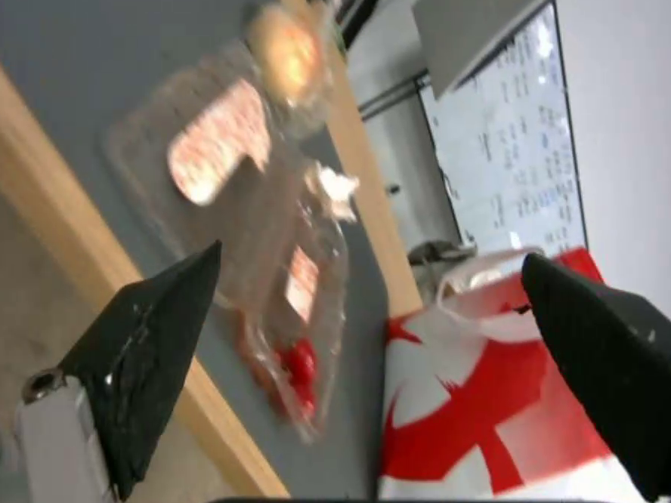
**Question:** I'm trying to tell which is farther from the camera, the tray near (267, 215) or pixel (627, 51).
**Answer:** pixel (627, 51)

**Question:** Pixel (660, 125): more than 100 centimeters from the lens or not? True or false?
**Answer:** True

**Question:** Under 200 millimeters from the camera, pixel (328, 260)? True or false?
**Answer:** False

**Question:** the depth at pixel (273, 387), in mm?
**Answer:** 266

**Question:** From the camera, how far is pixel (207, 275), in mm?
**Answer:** 111

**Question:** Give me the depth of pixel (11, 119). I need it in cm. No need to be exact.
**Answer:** 16

